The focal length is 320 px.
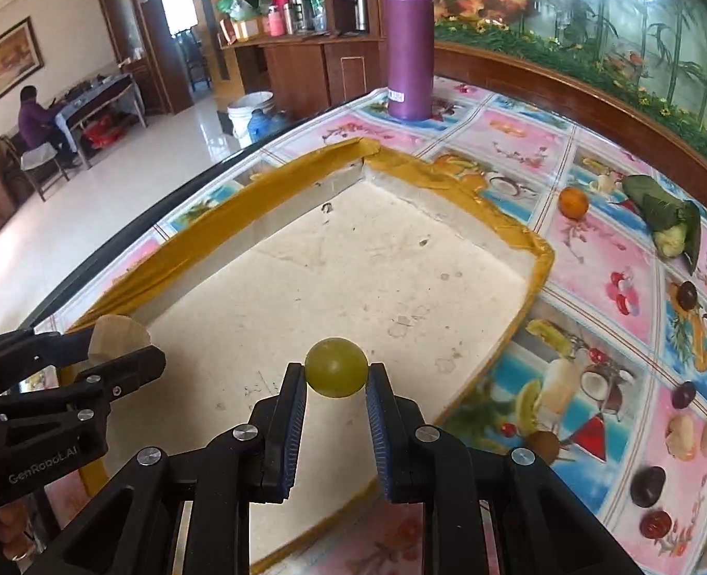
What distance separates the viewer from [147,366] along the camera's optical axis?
0.446ft

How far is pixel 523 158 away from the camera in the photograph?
0.321 m

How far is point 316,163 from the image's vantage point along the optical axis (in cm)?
23.6

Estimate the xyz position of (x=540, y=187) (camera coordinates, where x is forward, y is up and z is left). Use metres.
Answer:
(0.284, 0.105, -0.199)

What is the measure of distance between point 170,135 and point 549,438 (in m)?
3.315

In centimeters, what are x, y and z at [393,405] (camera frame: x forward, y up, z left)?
(9.0, -3.5, -1.2)

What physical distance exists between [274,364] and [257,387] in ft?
0.058

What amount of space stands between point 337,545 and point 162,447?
114mm

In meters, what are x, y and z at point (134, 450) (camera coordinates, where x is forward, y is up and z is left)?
(0.144, -0.101, 0.134)

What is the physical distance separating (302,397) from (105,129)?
427.3cm

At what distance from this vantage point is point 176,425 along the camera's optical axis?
156mm

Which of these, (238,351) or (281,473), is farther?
(238,351)

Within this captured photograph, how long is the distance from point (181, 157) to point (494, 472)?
2635 millimetres

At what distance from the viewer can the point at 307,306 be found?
20.6 centimetres

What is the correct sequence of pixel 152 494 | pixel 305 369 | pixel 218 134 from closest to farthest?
1. pixel 152 494
2. pixel 305 369
3. pixel 218 134

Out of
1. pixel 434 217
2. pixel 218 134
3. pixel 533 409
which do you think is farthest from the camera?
pixel 218 134

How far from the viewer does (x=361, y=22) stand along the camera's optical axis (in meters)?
1.102

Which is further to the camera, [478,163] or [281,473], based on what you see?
[478,163]

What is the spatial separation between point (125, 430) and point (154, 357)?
0.230ft

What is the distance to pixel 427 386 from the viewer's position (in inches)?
6.62

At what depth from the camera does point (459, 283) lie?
21.0 centimetres

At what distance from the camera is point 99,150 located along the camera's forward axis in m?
2.602

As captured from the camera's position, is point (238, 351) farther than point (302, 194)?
No
